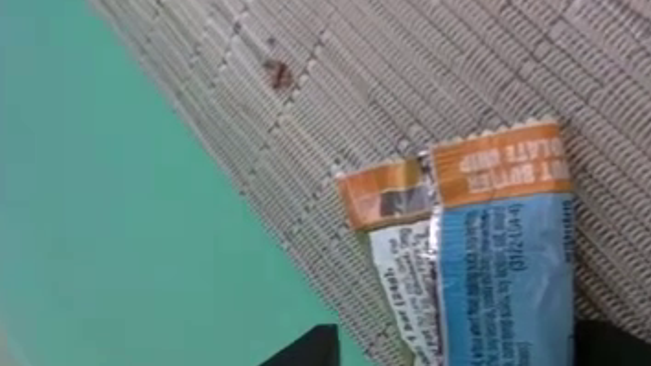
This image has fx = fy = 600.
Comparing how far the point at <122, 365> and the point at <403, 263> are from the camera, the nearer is the point at <403, 263>.
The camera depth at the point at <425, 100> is 11.7 cm.
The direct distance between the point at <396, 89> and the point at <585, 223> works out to 4.6 cm.
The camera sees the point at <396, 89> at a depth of 12.2 cm.
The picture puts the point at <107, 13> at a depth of 19.2 cm.
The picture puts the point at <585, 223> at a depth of 9.8 cm.
